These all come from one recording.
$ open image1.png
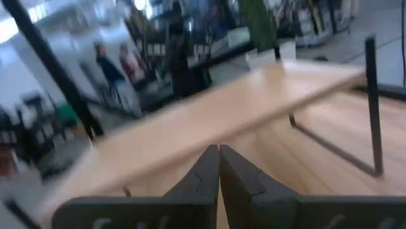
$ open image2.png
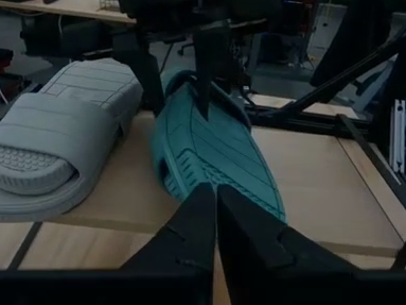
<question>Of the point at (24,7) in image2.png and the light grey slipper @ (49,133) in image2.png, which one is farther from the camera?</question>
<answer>point at (24,7) in image2.png</answer>
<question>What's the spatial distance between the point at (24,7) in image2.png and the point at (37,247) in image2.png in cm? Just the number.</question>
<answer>215.7</answer>
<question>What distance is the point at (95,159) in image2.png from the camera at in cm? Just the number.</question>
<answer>31.9</answer>
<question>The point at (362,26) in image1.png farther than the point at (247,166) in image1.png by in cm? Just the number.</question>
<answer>392.5</answer>
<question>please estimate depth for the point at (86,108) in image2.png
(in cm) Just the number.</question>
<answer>33.5</answer>
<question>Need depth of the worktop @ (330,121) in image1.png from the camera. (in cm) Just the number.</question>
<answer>42.0</answer>
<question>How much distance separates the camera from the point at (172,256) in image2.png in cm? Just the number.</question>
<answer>6.2</answer>
